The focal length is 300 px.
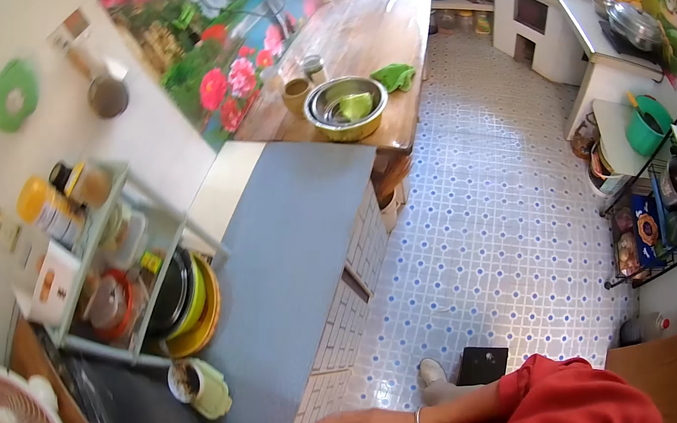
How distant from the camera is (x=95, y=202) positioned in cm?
47.8

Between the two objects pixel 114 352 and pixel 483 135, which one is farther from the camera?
pixel 483 135

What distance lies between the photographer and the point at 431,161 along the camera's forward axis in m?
1.72

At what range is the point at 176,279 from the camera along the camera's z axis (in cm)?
67.7

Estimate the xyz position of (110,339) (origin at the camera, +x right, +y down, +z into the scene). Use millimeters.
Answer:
(-547, 328, 523)

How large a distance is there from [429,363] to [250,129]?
51.27 inches

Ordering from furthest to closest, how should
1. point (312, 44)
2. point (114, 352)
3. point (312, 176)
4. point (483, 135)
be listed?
point (483, 135) > point (312, 44) > point (312, 176) > point (114, 352)

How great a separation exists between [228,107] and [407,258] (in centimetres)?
110.0

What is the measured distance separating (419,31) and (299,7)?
0.71 meters

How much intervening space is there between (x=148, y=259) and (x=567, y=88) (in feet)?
9.43

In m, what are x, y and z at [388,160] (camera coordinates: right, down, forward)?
(0.210, -0.212, 1.237)

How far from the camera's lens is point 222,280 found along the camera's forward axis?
831 millimetres

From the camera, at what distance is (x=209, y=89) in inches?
38.28

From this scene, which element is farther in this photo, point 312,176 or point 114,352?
point 312,176

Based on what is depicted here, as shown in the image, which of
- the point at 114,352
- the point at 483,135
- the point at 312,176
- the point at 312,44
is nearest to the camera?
the point at 114,352

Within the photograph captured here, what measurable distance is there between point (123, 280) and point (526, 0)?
271.7cm

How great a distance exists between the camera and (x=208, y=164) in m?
1.06

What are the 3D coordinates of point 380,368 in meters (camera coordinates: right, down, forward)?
(0.192, 0.746, 1.276)

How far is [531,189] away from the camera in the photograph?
146.8 centimetres

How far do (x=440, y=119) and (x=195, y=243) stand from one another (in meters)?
1.66

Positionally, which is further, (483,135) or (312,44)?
(483,135)

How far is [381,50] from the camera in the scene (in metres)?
1.23

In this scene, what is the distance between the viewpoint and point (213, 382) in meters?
0.61
